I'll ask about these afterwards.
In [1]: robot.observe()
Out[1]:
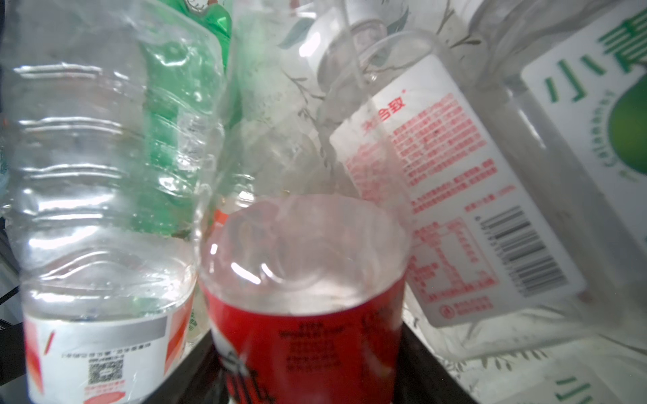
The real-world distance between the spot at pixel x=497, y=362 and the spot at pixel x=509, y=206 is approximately 97 millimeters.
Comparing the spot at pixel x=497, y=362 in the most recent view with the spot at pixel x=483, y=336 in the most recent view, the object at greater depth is the spot at pixel x=497, y=362 in the most recent view.
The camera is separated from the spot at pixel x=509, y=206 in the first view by 80 millimeters.
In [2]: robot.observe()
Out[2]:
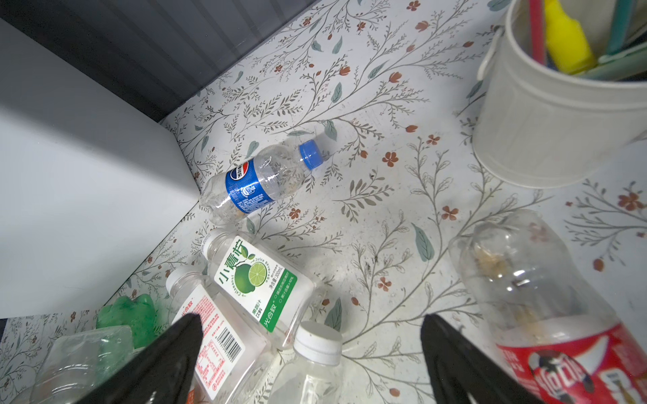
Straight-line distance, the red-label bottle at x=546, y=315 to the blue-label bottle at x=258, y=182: 243 millimeters.
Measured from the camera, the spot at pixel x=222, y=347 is 217 millimeters away.
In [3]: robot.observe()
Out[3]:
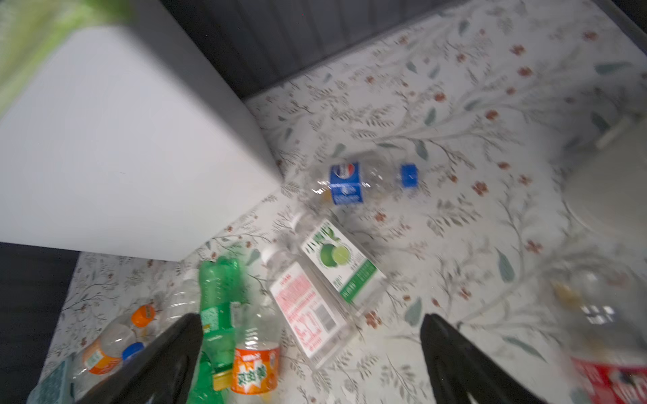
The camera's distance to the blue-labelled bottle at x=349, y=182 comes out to 301 millimeters.
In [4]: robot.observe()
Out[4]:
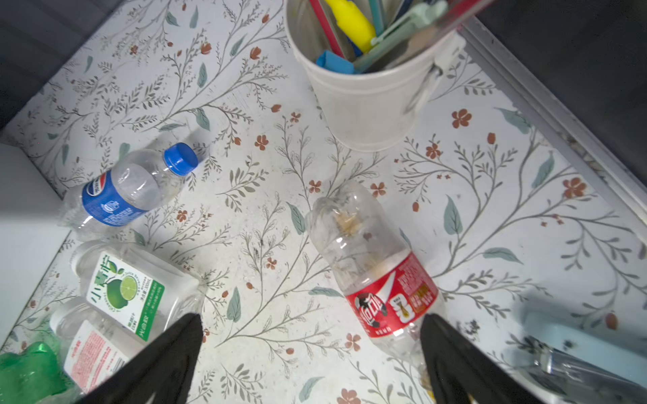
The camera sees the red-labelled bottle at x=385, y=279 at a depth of 148 millimeters.
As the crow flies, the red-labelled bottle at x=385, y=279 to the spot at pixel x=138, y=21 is 458 millimeters.
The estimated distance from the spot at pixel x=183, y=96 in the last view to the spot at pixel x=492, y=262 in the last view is 373 millimeters.
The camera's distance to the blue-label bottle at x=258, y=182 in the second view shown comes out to 256 millimeters.
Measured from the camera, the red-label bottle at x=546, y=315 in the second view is 125 millimeters away.
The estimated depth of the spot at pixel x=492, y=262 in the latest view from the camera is 184 millimeters.
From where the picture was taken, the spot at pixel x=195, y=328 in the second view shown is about 90 millimeters away.
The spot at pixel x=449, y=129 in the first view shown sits 85 millimeters from the camera.
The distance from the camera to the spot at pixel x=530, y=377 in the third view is 217 millimeters.
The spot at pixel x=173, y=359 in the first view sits 110 millimeters from the camera.
